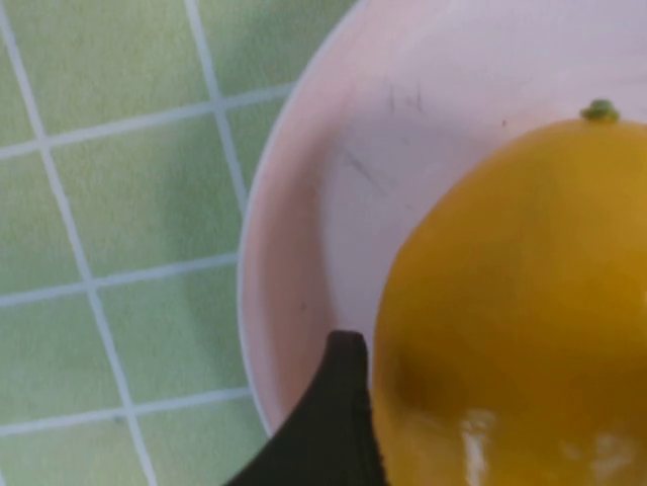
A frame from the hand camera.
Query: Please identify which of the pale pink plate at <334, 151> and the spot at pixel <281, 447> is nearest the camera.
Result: the spot at pixel <281, 447>
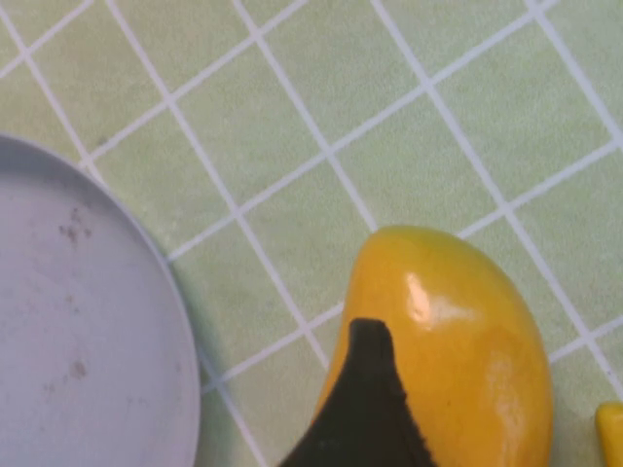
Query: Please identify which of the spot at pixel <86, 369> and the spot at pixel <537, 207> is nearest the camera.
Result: the spot at pixel <537, 207>
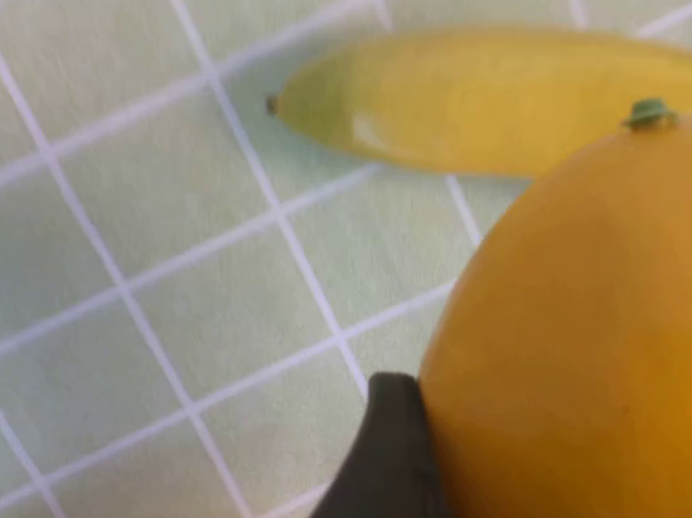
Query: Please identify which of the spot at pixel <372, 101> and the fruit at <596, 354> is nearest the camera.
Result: the fruit at <596, 354>
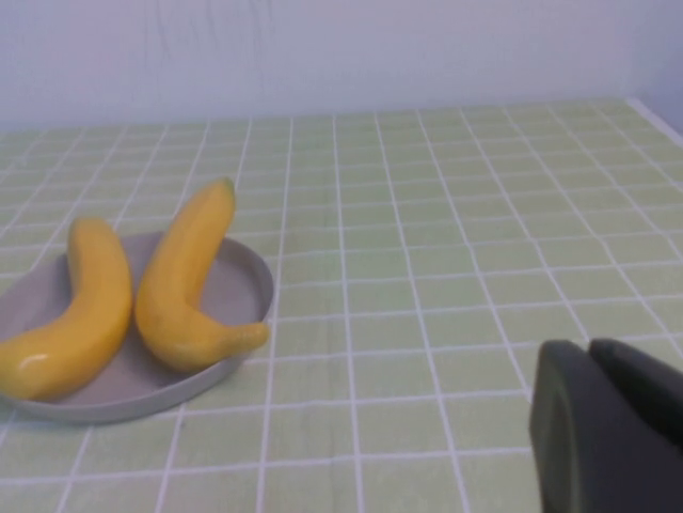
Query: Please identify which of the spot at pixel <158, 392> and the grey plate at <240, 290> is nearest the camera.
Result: the spot at pixel <158, 392>
